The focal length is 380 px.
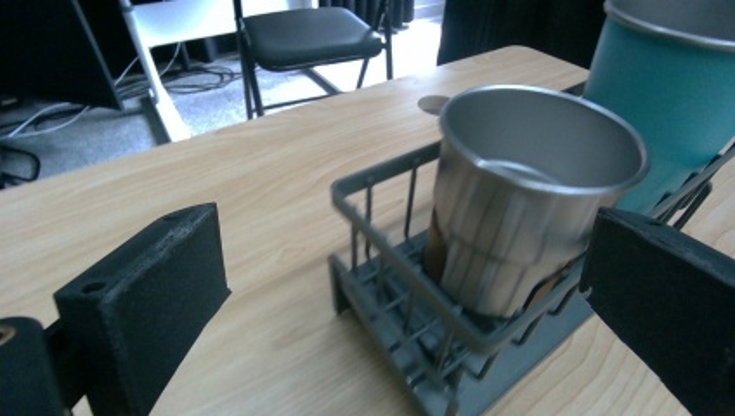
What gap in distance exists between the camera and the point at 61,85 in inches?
53.94

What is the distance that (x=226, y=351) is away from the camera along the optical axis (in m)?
0.214

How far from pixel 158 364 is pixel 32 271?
0.867 ft

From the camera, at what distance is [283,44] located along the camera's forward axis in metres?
1.011

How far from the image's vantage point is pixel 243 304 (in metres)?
0.236

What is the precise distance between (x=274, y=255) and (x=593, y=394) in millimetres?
208

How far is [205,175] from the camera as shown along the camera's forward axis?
0.329 m

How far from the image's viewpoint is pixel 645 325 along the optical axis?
0.241 ft

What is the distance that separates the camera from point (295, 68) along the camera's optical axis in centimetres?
100.8

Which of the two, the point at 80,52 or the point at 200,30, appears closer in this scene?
the point at 80,52

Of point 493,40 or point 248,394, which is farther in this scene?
point 493,40

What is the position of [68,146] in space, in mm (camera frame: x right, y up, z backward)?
(-1132, 235, -1411)

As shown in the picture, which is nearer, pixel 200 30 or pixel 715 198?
pixel 715 198

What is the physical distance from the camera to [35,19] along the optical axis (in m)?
1.200

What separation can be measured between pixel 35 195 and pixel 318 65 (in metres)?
0.824

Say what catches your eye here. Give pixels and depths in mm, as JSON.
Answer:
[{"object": "teal cup", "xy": [666, 96], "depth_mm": 165}, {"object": "steel cup", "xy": [520, 208], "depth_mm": 129}]

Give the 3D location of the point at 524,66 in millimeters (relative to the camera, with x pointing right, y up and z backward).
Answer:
(219, 198, -523)

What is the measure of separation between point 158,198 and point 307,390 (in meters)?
0.205
